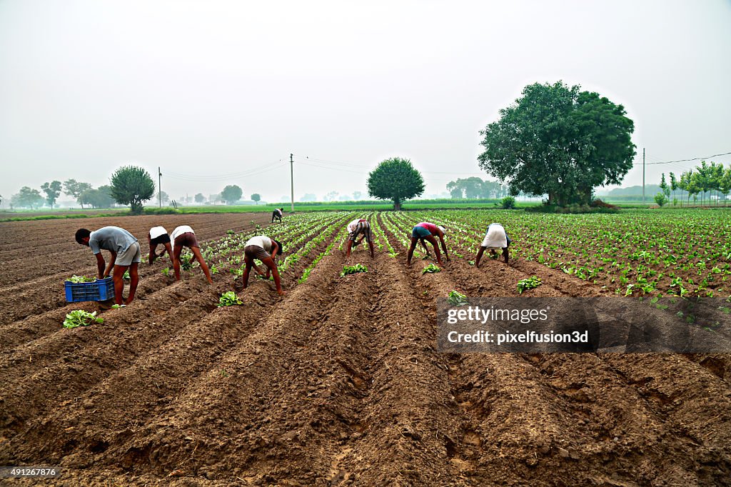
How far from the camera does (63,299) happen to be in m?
9.66

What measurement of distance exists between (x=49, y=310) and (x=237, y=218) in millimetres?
40618

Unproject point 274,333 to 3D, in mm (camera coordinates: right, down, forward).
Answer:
(-1560, 1535, 7035)

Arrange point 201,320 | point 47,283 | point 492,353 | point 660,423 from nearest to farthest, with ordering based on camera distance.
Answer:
point 660,423 → point 492,353 → point 201,320 → point 47,283

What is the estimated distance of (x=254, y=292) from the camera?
9.94 m

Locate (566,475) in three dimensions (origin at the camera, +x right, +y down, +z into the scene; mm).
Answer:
(1822, 2107, 3723)

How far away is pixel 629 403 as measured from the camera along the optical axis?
4.75m

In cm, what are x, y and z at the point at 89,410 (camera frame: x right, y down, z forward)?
(-321, 194, 478)

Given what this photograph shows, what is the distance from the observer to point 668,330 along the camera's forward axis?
6.62m

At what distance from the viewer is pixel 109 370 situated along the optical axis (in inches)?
232

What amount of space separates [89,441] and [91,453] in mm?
199

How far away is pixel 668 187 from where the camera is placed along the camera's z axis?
72.1 m

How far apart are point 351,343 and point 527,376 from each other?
2.78 meters

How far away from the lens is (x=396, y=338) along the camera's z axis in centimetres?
694

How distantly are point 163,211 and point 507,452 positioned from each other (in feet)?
225

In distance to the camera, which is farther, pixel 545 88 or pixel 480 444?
pixel 545 88

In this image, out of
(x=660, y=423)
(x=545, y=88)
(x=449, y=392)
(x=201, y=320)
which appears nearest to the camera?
(x=660, y=423)

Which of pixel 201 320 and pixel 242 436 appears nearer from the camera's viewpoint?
pixel 242 436

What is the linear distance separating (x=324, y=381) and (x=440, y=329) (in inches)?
115

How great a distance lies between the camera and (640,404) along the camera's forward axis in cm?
470

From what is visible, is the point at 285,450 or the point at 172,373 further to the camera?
the point at 172,373

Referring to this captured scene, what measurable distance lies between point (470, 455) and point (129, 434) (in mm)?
3633

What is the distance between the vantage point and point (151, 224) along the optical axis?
38094 mm
